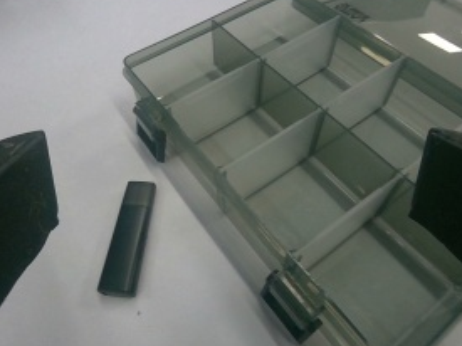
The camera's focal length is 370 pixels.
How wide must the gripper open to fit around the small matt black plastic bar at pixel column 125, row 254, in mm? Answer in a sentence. The real-world width of the small matt black plastic bar at pixel column 125, row 254 is close to 17 mm.
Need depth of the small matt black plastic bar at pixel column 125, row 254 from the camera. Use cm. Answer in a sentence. The depth of the small matt black plastic bar at pixel column 125, row 254 is 17.8 cm.
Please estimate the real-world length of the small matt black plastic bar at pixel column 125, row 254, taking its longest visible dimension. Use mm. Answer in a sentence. From one end to the other, the small matt black plastic bar at pixel column 125, row 254 is roughly 59 mm.
